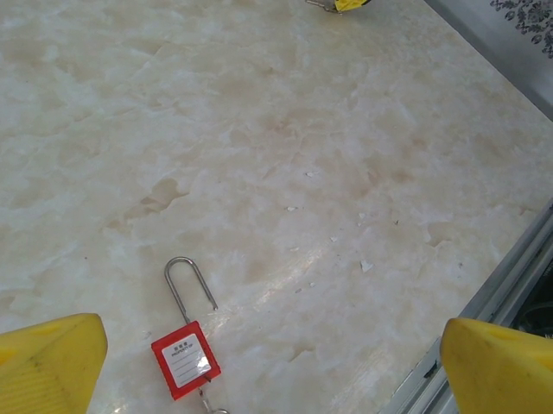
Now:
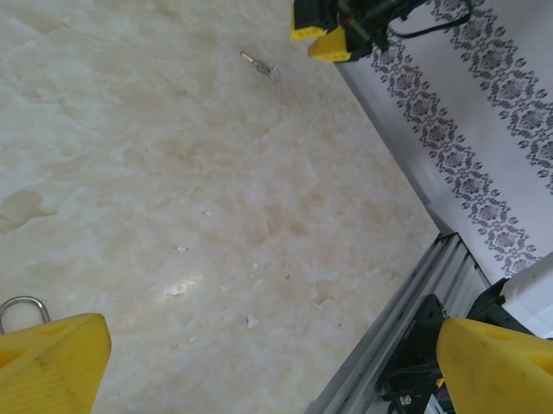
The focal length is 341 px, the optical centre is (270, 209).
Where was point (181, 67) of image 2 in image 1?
[264, 48]
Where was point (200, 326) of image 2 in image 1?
[318, 272]
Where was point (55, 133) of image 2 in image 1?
[176, 130]
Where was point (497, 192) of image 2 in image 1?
out of view
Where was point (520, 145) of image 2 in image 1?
out of view
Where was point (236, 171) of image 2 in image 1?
[330, 131]
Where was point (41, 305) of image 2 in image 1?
[192, 263]
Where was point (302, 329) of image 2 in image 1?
[419, 271]
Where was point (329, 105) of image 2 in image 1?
[419, 43]
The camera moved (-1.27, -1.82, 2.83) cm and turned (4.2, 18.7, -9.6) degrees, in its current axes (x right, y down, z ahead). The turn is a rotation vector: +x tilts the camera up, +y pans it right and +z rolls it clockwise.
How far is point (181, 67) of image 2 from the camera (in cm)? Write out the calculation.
In image 1: (264, 48)
Lens distortion: small
Corrected for the turn = (264, 48) rotated by (-4.2, -18.7, 9.6) degrees = (177, 63)
Shift in x = 177 - 181 = -4 px, too small to triangulate
Depth ≈ 41.2 cm
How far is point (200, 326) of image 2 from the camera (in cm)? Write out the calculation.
In image 1: (318, 272)
Lens distortion: small
Corrected for the turn = (318, 272) rotated by (-4.2, -18.7, 9.6) degrees = (192, 297)
Shift in y = 297 - 326 = -29 px
Pixels from centre = 297 - 209 = 88 px
Depth = (focal length · move down - pixels from centre · move ahead) / shift = (341 · (-1.82) - 88 · 2.83) / (-29) = (-620.62 - 249.04) / (-29) = -869.66 / (-29) = 30.0 cm
